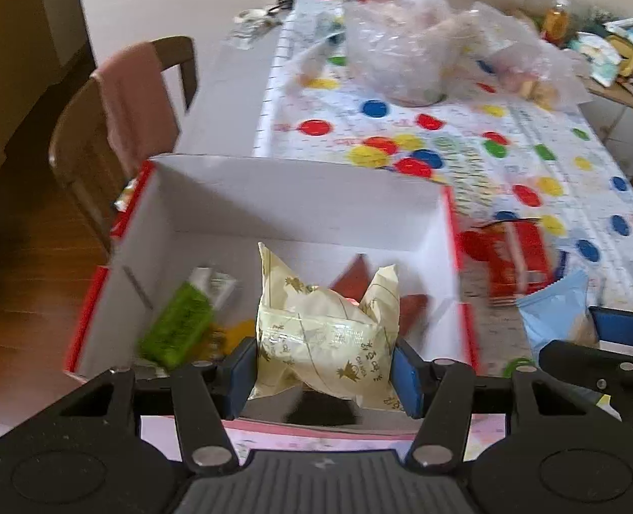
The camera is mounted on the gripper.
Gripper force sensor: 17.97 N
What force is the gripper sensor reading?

The gripper force sensor reads 17.97 N.

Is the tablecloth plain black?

No, the tablecloth is white with colourful dots.

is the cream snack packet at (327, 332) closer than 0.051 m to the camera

No

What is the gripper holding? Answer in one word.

packet

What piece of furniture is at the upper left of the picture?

a wooden chair

